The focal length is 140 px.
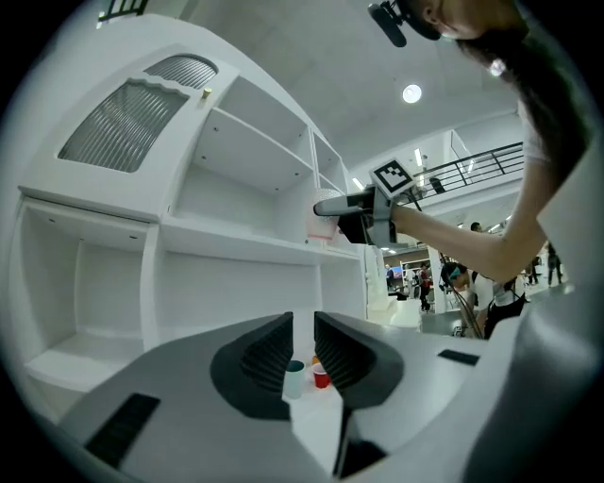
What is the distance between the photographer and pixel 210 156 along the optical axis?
0.383 metres

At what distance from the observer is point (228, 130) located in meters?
0.312

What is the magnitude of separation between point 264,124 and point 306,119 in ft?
3.292

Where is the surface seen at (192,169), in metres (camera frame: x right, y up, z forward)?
(-0.381, 0.255, 0.394)

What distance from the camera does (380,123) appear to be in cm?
352.9

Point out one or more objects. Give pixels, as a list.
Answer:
- teal cup (294,377)
- small red cup (323,377)

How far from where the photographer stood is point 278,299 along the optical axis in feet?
1.836

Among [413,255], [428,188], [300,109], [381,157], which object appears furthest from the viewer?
[413,255]

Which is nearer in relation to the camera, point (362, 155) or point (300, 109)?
point (300, 109)

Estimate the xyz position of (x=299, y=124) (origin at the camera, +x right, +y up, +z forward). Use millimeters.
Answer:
(-12, 574, 574)

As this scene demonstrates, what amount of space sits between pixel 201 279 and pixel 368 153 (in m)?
5.763

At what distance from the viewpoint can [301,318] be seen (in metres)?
0.620

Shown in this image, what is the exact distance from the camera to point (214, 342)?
58mm

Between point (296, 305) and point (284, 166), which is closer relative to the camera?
point (284, 166)

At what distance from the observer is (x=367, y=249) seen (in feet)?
4.627

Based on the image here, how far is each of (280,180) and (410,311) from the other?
154.6 centimetres

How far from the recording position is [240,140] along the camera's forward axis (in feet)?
1.149

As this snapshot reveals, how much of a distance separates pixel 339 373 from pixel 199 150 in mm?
585
